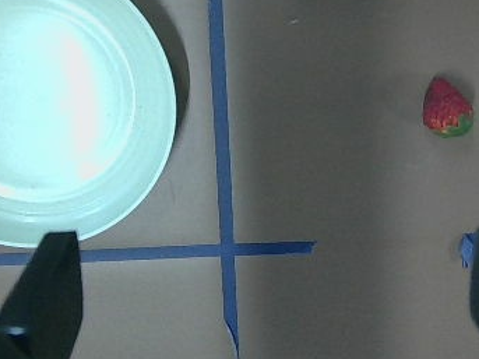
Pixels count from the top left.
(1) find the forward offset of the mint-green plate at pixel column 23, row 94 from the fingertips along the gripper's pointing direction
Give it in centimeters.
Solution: 27.4cm.
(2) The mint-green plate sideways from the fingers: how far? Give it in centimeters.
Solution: 15.4cm left.
